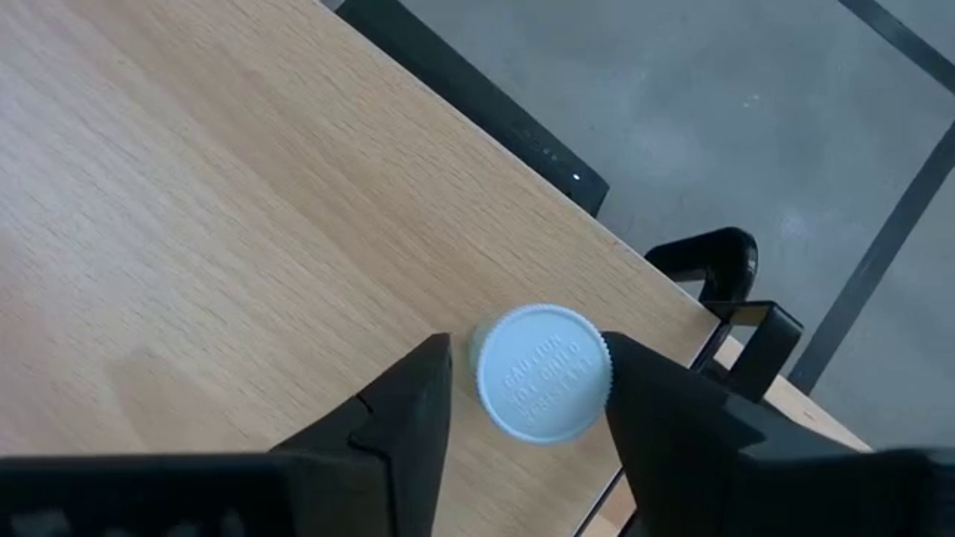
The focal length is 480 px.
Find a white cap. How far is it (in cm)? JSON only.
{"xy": [540, 375], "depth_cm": 8.7}
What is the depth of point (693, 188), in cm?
123.3
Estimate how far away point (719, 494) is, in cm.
6.1
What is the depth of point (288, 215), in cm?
14.8
